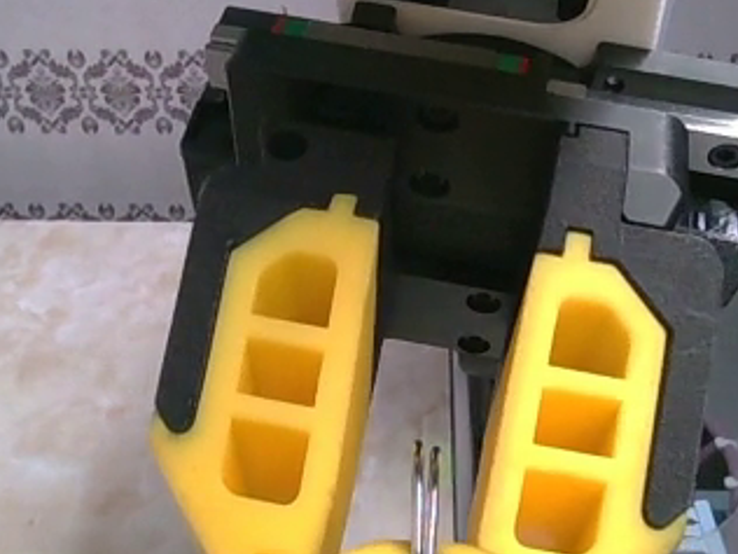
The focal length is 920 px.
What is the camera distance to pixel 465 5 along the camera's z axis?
12.3 cm

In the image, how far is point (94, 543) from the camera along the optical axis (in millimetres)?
452

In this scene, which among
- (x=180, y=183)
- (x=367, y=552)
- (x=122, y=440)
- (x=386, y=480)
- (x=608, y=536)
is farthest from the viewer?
(x=180, y=183)

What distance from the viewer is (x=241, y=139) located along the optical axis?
15.1 centimetres

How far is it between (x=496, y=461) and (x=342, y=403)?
0.071 feet

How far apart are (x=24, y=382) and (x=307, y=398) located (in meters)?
0.464

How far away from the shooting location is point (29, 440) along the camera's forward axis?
512 millimetres

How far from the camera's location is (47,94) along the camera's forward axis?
0.722 meters

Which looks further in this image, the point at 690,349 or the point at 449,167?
the point at 449,167

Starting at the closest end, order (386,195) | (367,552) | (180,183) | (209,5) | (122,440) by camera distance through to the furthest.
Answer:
(367,552) → (386,195) → (122,440) → (209,5) → (180,183)

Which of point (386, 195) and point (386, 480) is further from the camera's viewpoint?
point (386, 480)

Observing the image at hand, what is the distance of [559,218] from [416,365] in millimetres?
425

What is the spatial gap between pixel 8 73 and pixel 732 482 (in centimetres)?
58.8

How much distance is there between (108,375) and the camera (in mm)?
555

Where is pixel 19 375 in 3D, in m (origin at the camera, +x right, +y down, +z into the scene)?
(-0.207, 0.058, 0.557)

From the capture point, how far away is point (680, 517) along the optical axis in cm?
11.9

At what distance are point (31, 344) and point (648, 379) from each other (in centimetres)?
52.1

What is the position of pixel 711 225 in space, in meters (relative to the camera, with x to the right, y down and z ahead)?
(0.060, -0.009, 0.158)

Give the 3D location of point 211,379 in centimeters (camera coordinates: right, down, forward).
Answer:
(-2.1, 1.4, 12.5)

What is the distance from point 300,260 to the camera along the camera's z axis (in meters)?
0.132

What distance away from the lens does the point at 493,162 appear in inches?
5.72

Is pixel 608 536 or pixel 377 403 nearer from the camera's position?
pixel 608 536
